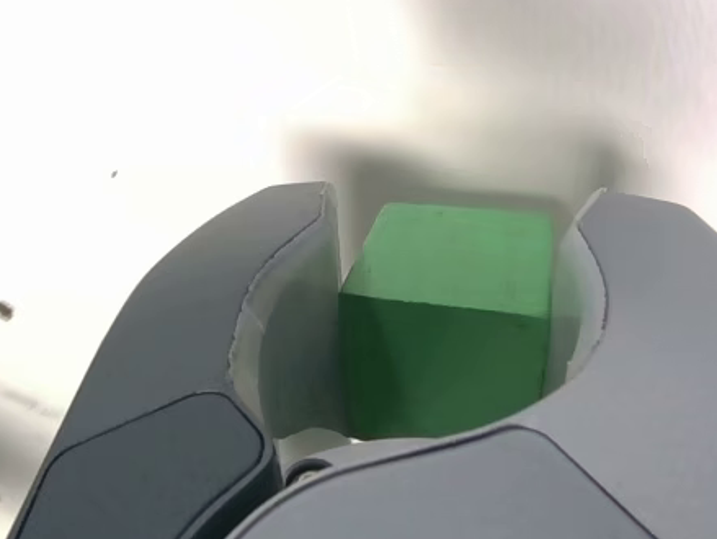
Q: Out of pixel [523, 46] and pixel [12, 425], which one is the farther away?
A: pixel [12, 425]
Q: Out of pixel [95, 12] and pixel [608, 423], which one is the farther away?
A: pixel [95, 12]
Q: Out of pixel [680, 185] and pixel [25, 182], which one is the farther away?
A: pixel [25, 182]
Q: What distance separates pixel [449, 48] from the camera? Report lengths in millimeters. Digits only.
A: 152
